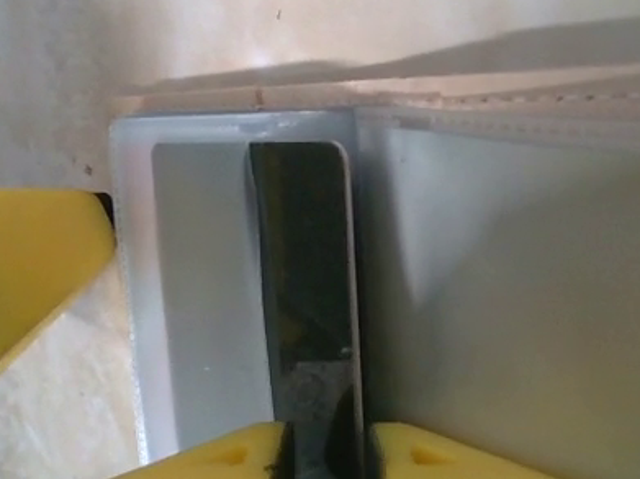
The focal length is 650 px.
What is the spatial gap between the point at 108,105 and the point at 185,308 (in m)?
0.057

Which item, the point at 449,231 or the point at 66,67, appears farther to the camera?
the point at 66,67

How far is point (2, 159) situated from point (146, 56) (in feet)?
0.409

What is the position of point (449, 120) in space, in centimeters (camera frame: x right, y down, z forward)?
(1.7, -1.6, 8.4)

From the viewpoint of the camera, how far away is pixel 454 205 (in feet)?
0.283

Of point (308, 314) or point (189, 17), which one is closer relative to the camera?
point (308, 314)

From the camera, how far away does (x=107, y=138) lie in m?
0.166

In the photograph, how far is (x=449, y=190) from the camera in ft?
0.283

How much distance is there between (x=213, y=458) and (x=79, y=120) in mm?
126

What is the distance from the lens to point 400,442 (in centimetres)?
8.3

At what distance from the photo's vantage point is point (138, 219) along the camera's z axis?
15.3 centimetres

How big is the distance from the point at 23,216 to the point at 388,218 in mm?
71

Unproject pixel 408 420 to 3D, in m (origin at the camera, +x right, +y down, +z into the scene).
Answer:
(0.014, 0.028, 0.102)

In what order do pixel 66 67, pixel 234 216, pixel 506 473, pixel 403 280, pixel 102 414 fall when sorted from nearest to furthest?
pixel 506 473 → pixel 403 280 → pixel 234 216 → pixel 66 67 → pixel 102 414

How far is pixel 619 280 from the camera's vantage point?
0.071 meters

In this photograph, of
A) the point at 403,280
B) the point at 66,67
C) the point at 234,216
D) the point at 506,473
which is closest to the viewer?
the point at 506,473

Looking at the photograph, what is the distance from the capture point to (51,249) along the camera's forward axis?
125mm

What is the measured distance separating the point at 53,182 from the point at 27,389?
112 mm

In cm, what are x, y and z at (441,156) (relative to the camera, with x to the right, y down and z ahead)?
(1.6, -1.1, 8.6)

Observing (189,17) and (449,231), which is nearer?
(449,231)

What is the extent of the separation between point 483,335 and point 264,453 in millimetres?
33

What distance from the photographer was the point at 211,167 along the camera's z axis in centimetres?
12.7

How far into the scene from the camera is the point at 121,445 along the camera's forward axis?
19.8 cm
